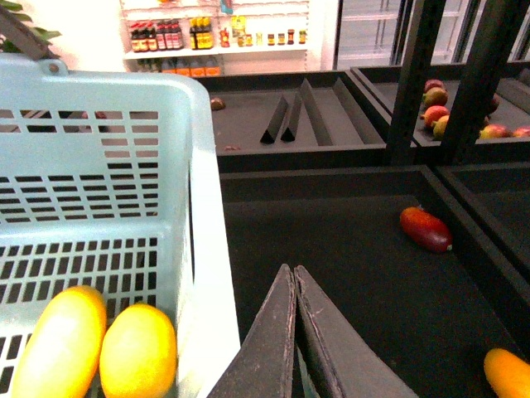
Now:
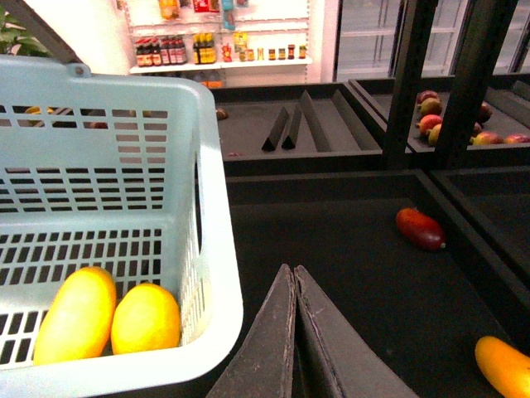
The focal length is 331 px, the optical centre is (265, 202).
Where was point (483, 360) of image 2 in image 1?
[492, 374]
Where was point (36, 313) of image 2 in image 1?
[19, 336]
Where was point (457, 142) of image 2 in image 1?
[465, 136]
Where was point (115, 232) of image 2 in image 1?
[107, 242]
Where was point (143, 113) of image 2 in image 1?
[131, 114]
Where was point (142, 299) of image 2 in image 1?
[133, 324]
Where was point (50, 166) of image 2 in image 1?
[31, 174]
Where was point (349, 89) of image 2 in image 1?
[351, 77]
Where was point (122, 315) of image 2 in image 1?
[111, 344]
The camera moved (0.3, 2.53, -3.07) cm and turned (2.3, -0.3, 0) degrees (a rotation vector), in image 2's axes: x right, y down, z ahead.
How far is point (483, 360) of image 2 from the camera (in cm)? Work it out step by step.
Same point in image 1: (492, 374)
Lens distortion: small
With the camera's turn undone = (492, 374) rotated by (-2.3, 0.3, 0) degrees = (500, 392)
Shift in y = 392 − 360 = 32 px
Pixels from centre = 392 − 202 = 190 px
Depth = (focal length × move down − pixels from centre × move ahead) / shift = (331 × 2.53 − 190 × (-3.07)) / 32 = (837.43 − (-583.3)) / 32 = 1420.73 / 32 = 44.4 cm
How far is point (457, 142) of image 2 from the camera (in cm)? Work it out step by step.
Same point in image 1: (465, 136)
Lens distortion: small
With the camera's turn undone = (465, 136) rotated by (-2.3, 0.3, 0) degrees = (466, 150)
Shift in x = 466 − 457 = 9 px, too small to triangulate
Depth ≈ 80.6 cm
